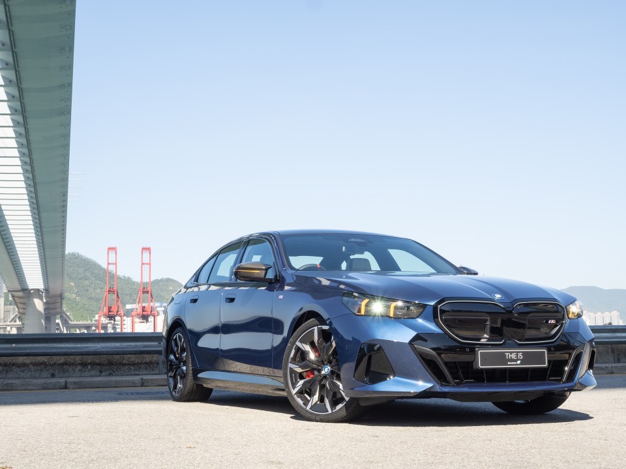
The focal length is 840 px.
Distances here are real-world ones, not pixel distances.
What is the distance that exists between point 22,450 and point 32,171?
1461 inches

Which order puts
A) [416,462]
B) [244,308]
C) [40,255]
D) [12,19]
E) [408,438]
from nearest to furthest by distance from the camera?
[416,462]
[408,438]
[244,308]
[12,19]
[40,255]

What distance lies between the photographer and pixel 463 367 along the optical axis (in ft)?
17.8

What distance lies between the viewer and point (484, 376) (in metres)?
5.44

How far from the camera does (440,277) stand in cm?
614

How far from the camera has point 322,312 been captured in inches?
230

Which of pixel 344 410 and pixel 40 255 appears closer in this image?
pixel 344 410

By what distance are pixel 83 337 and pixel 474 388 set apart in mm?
13839

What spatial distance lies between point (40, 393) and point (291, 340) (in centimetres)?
486

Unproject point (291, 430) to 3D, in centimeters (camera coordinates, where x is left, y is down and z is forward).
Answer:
(14, 128, 549)

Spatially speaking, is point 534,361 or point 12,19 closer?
point 534,361

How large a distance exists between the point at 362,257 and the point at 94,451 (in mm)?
3050

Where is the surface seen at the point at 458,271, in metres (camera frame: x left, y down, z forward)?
(-1.25, 0.32, 7.20)

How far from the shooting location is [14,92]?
2866 cm

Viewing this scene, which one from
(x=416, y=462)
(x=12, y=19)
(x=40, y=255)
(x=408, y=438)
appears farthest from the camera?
(x=40, y=255)

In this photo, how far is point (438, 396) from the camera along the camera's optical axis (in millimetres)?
5379

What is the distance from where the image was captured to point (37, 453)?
4637mm

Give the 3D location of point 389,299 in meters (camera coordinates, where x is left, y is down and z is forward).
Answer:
(-0.50, 0.43, 5.54)

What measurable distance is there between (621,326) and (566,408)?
11.5 meters

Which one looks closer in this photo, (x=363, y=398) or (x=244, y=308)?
(x=363, y=398)

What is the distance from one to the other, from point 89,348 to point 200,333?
20.6 feet

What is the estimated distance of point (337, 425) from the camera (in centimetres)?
564

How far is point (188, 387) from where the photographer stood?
7926 mm
